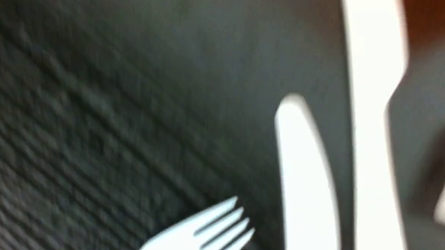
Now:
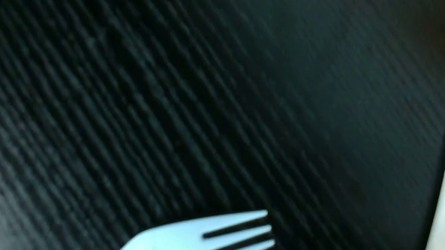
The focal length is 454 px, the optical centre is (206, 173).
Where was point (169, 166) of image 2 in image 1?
[149, 186]
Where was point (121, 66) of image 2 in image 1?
[87, 119]
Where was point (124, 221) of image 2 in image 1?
[126, 243]
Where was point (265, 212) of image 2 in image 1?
[236, 198]
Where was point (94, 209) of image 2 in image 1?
[99, 239]
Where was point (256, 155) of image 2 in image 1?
[215, 157]
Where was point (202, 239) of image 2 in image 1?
[194, 235]
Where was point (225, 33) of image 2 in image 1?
[162, 70]
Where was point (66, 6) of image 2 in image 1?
[27, 84]
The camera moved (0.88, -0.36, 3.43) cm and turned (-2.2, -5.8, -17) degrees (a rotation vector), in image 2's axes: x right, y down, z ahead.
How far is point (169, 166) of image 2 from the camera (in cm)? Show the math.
Match in image 1: (149, 186)
Lens distortion: small
Without the rotation = (149, 186) rotated by (2.2, 5.8, 17) degrees = (196, 158)
Shift in x = 196 - 169 = 27 px
Pixels from centre = 196 - 206 = -10 px
Depth = (focal length * move right - pixels from centre * move ahead) / shift = (454 * 0.88 - (-10) * 3.43) / 27 = (399.52 - (-34.3)) / 27 = 433.82 / 27 = 16.1 cm
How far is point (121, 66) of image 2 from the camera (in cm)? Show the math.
Match in image 1: (87, 119)
Lens distortion: small
Without the rotation = (87, 119) rotated by (2.2, 5.8, 17) degrees = (157, 77)
Shift in x = 157 - 121 = 36 px
Pixels from centre = 157 - 206 = -49 px
Depth = (focal length * move right - pixels from centre * move ahead) / shift = (454 * 0.88 - (-49) * 3.43) / 36 = (399.52 - (-168.07)) / 36 = 567.59 / 36 = 15.8 cm
